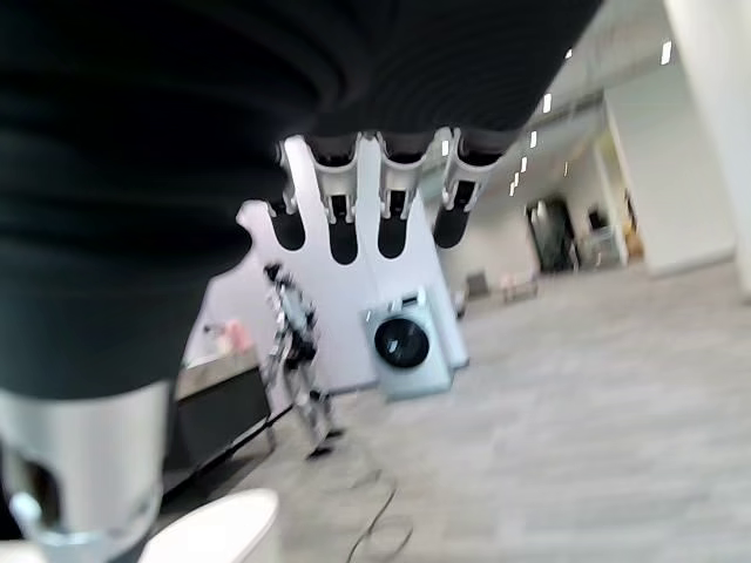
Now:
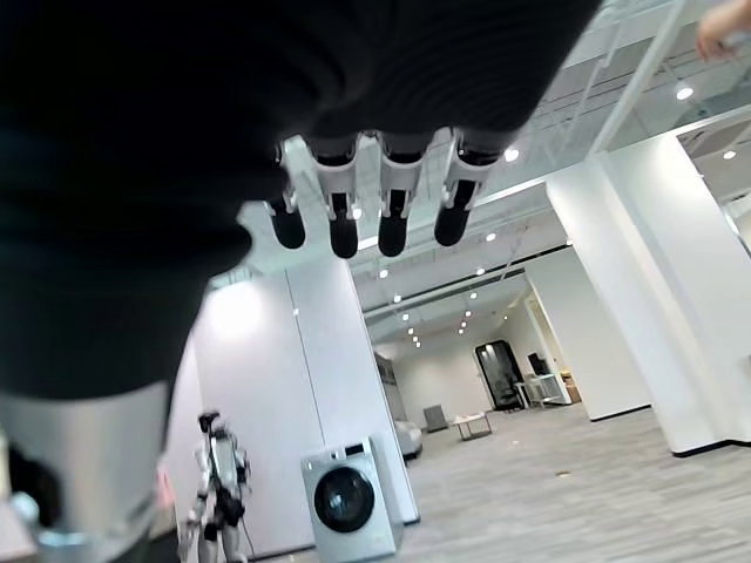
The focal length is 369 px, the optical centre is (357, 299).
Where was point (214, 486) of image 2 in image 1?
[289, 327]
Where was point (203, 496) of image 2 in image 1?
[282, 334]
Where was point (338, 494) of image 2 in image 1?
[395, 340]
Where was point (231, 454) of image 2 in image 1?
[298, 303]
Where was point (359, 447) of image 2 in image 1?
[414, 299]
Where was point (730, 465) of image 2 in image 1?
out of view
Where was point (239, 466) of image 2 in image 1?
[307, 314]
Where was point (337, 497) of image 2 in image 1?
[394, 343]
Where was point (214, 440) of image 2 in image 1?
[283, 287]
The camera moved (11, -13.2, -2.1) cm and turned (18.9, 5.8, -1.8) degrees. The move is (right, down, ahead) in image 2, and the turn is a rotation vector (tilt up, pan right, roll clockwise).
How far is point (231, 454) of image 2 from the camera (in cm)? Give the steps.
Same point in image 1: (298, 303)
Lens distortion: small
Without the rotation = (298, 303) rotated by (-18.9, -5.8, 1.8) degrees = (252, 429)
Shift in y = 429 - 454 = -25 px
Pixels from centre = 429 - 299 = 130 px
Depth = (focal length * move down - pixels from centre * move ahead) / shift = (369 * (-13.2) - 130 * (-2.1)) / (-25) = (-4870.8 - (-273)) / (-25) = -4597.8 / (-25) = 183.9 cm
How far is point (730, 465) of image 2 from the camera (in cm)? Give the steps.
Same point in image 1: out of view, so can't triangulate
Estimated depth ~ 197.0 cm
